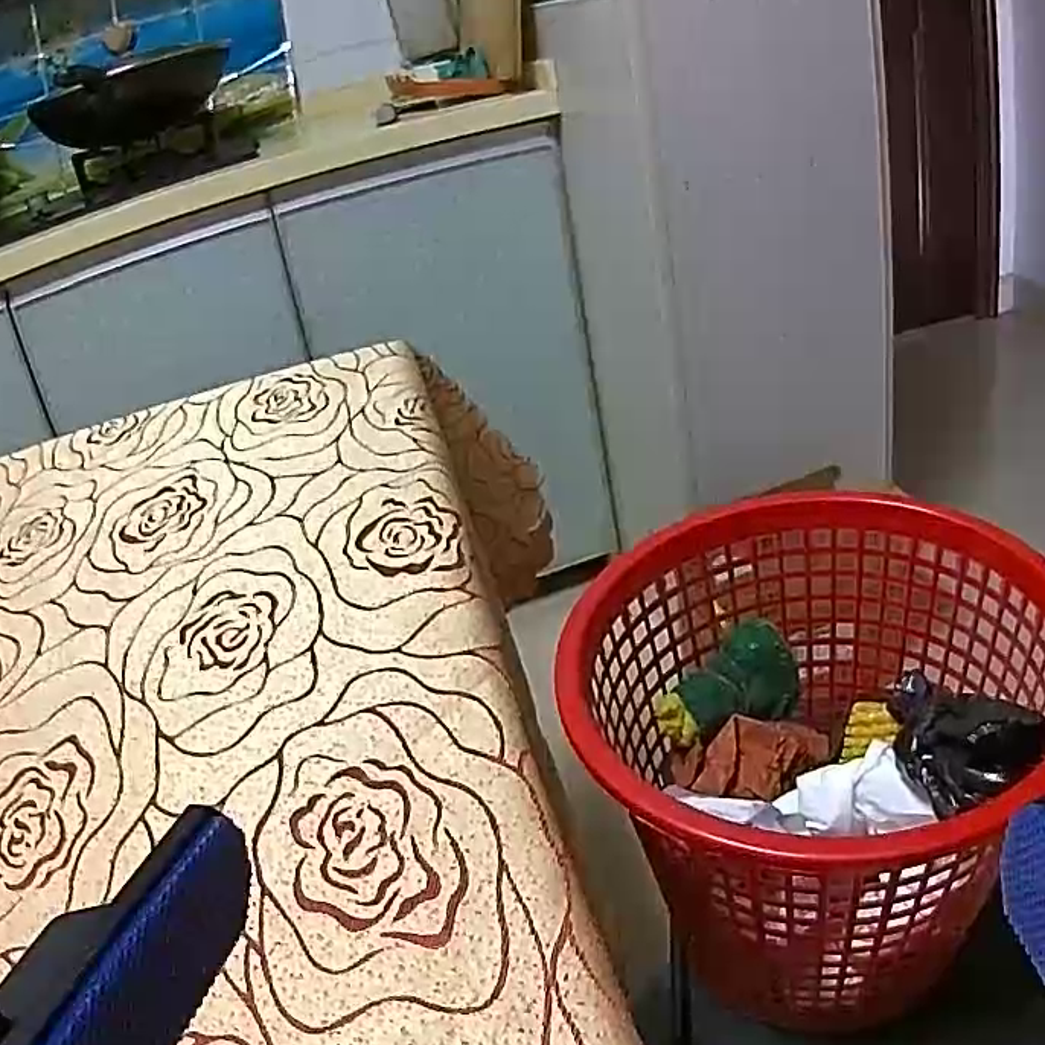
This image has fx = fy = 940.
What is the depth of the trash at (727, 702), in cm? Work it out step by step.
True size ≈ 6.7 cm
Opposite edges: (683, 745), (788, 646)
Apparent size = √((788 - 683)² + (745 - 646)²) = 144 px
Depth = focal length × true size / apparent size = 940 × 6.7 / 144 = 43.7 cm
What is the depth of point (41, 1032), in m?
0.06
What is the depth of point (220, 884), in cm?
9.5
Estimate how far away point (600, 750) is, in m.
0.30
